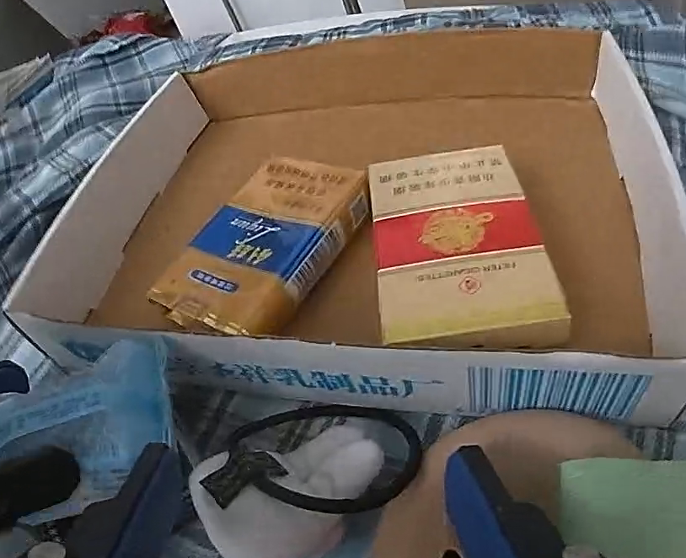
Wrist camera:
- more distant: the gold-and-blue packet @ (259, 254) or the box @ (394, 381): The gold-and-blue packet
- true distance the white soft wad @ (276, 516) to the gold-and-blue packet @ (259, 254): 10 centimeters
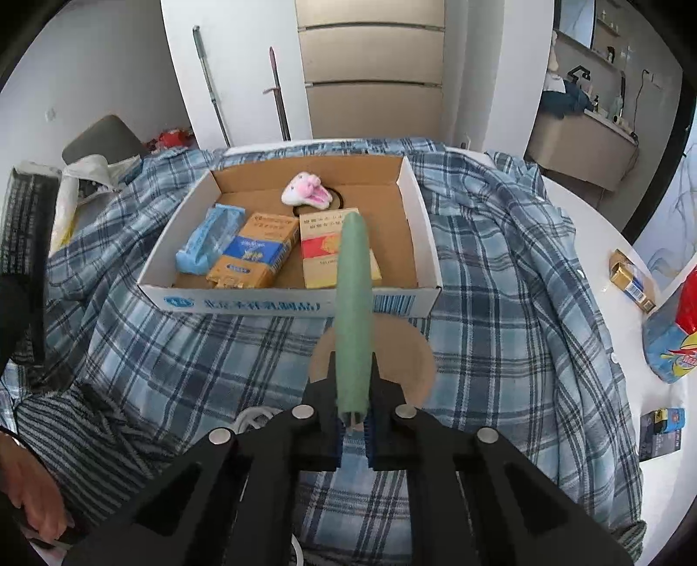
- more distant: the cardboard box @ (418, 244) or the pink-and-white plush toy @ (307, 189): The pink-and-white plush toy
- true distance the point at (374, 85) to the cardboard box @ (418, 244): 92 centimeters
